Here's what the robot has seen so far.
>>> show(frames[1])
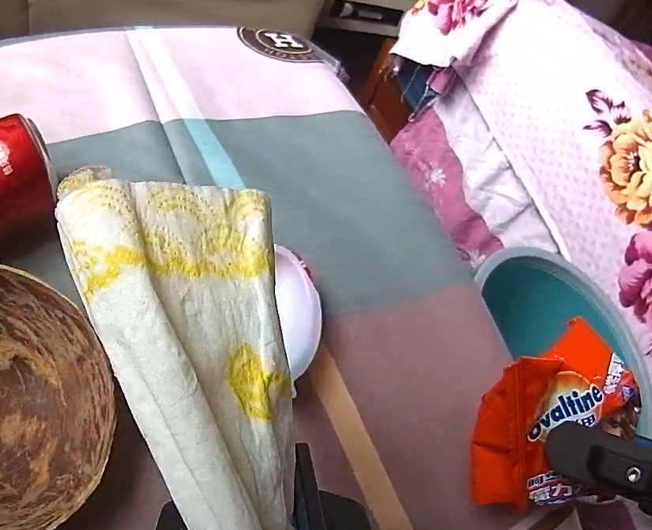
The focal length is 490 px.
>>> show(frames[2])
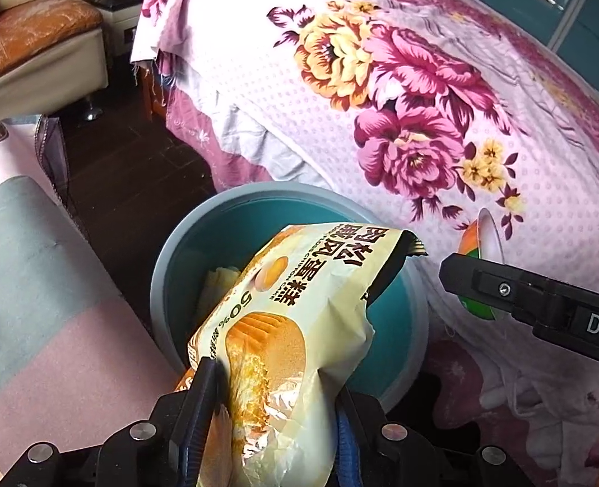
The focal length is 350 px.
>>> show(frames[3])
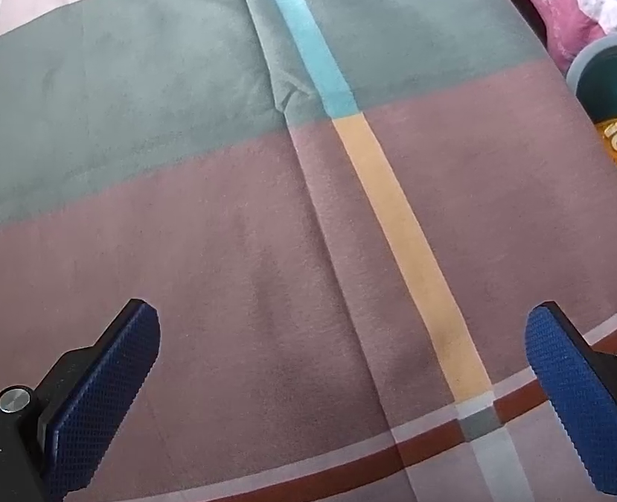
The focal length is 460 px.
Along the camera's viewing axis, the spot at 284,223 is 18.4 cm out.
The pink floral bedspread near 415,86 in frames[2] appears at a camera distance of 31.7 cm.
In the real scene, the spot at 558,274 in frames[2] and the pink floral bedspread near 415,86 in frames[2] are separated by 23.9 cm, point to point.
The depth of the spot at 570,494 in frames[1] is 16.2 cm.
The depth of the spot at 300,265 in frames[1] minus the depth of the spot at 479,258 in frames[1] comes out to -48.5 cm.
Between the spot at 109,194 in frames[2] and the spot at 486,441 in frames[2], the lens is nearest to the spot at 486,441 in frames[2].
